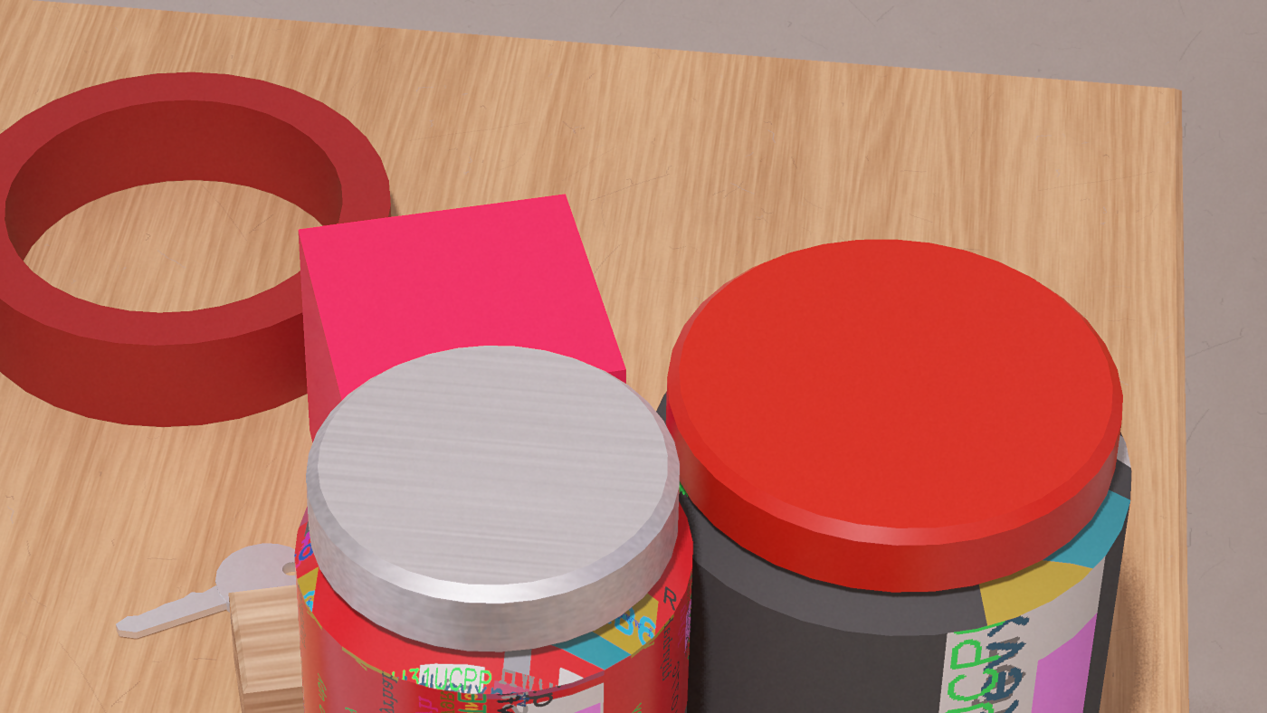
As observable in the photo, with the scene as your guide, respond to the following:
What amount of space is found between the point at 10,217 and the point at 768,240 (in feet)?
0.575

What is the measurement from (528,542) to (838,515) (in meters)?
0.058

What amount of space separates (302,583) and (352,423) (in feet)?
0.090

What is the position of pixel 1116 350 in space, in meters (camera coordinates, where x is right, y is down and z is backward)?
(0.110, -0.001, -0.825)

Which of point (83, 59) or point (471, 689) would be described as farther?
point (83, 59)

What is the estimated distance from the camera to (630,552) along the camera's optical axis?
579mm

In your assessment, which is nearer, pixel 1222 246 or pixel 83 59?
pixel 83 59

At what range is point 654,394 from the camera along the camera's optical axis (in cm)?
81.1

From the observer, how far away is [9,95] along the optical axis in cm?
88.9

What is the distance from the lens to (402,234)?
0.761 metres

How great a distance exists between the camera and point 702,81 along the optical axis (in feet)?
2.945

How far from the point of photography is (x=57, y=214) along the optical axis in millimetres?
851

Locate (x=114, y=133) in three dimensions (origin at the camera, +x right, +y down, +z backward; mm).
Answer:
(-121, -52, -850)

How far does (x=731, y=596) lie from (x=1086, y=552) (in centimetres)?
6.2

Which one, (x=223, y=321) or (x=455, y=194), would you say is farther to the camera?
(x=455, y=194)

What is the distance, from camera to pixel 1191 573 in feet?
6.804

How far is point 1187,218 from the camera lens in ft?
7.591

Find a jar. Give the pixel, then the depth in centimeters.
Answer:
(897, 487), 61.1 centimeters
